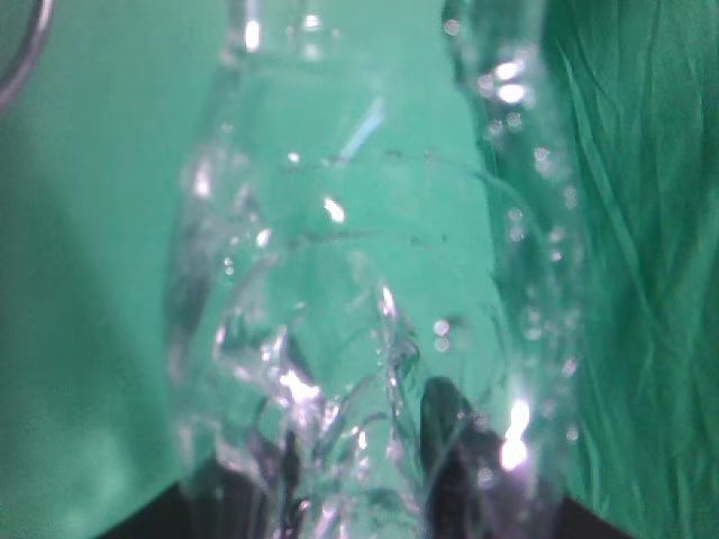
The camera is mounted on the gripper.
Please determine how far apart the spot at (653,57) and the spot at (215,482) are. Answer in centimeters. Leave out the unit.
35.8

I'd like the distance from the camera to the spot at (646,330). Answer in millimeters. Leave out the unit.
349

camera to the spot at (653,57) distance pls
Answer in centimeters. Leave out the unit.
33.7

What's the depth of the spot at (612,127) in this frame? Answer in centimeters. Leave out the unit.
35.0

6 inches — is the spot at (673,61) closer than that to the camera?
no

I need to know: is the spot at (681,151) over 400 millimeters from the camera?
no

